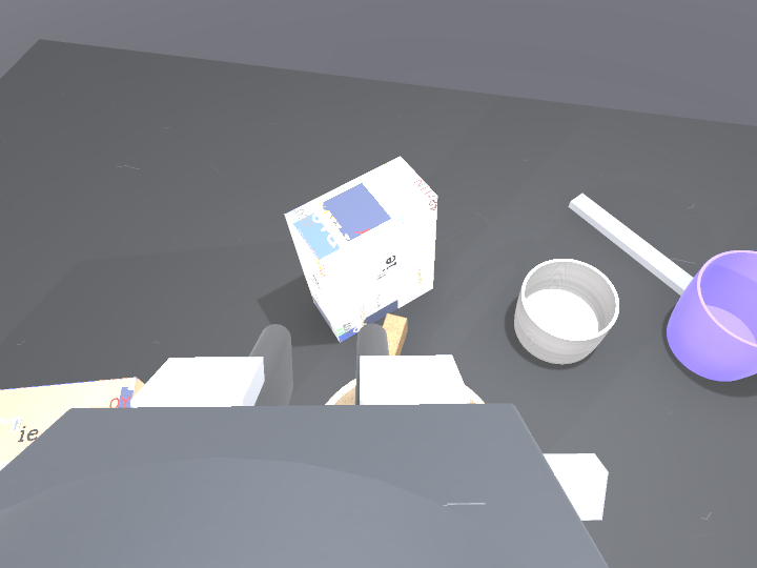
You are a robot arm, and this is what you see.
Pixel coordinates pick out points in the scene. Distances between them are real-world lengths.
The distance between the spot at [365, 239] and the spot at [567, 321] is 7.1 inches.
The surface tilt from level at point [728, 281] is 85°.
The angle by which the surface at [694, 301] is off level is 90°.
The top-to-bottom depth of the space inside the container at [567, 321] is 1.5 inches.
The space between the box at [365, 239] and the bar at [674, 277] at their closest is 5.9 inches.
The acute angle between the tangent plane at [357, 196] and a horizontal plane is 0°.
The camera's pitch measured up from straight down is 32°.
